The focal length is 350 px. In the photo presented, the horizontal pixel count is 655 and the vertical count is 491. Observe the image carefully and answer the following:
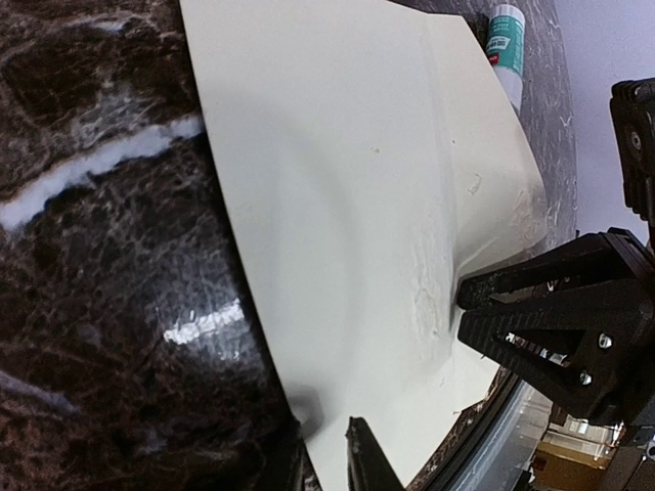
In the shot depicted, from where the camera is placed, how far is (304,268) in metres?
0.09

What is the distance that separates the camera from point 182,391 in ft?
0.23

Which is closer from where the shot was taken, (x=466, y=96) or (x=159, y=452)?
(x=159, y=452)

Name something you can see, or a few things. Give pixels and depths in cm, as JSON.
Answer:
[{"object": "teal label", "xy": [505, 46], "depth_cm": 15.3}]

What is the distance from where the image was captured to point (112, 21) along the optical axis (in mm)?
51

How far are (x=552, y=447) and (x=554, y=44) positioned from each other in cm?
541.9

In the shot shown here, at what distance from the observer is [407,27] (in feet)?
0.37

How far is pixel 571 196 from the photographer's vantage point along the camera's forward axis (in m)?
0.47

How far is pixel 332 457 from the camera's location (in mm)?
71

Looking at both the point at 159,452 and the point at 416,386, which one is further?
the point at 416,386

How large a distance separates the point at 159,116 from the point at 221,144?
1.5cm

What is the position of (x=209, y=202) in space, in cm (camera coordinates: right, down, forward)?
(-2.3, -1.0, 7.2)

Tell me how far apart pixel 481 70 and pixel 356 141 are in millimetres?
96

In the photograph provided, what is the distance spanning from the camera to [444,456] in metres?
0.19

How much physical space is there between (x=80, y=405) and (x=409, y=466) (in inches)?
6.25

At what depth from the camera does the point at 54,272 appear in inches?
2.02

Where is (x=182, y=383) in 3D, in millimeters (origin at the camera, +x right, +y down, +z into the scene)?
(-31, 31, 71)

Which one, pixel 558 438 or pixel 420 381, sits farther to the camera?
pixel 558 438
